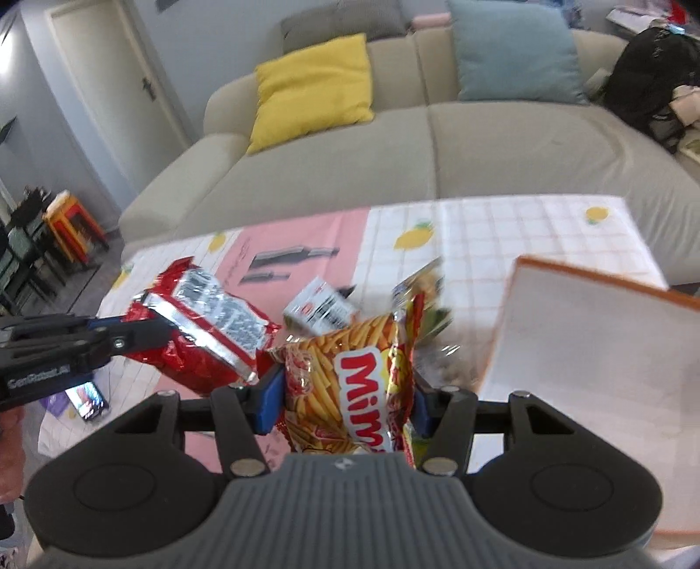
- The phone at pixel (85, 401) or the orange Mimi stick-snack bag at pixel (350, 385): which one is farther away from the camera?
- The phone
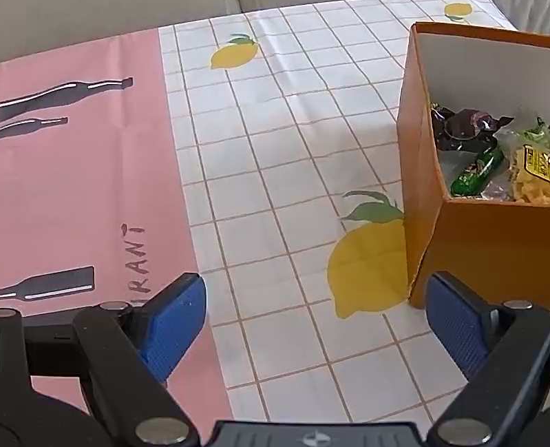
- The spot at (186, 370) or the lemon-print tablecloth at pixel (258, 141): which one is farther away from the camera?
- The lemon-print tablecloth at pixel (258, 141)
